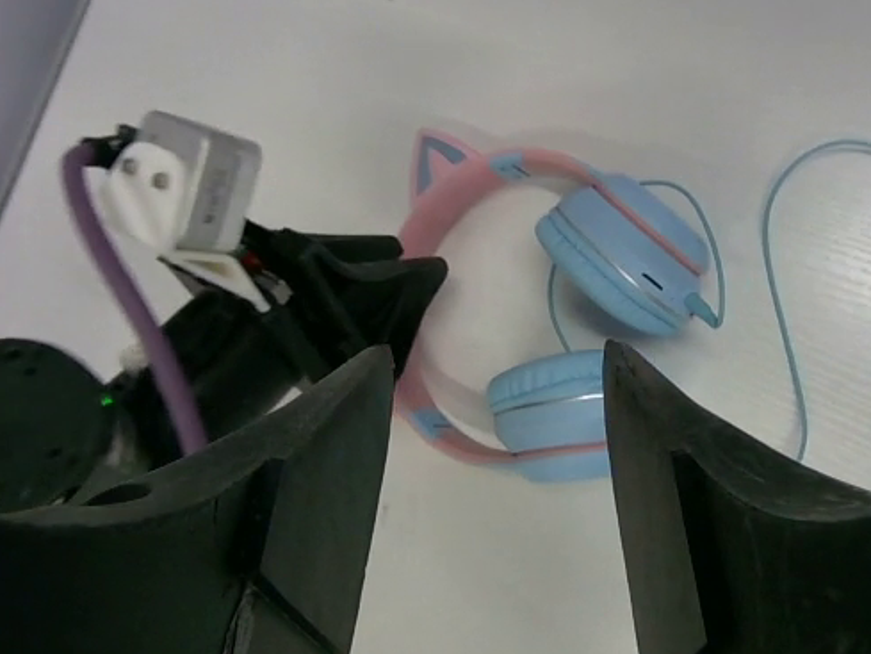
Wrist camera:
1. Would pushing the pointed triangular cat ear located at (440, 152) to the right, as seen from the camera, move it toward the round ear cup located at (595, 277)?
yes
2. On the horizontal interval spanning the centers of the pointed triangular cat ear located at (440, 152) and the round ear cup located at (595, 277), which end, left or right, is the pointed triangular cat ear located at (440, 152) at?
left
